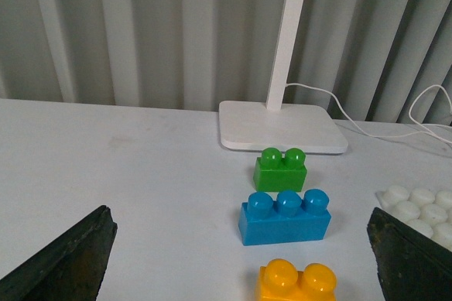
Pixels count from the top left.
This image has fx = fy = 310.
- Is the yellow block on the gripper's right or left side?
a: right
b: left
- a
- How far forward, along the gripper's axis, is the yellow block from the tips of the jaws?
a: 19.2 cm
b: 12.9 cm
c: 5.9 cm
d: 8.7 cm
- d
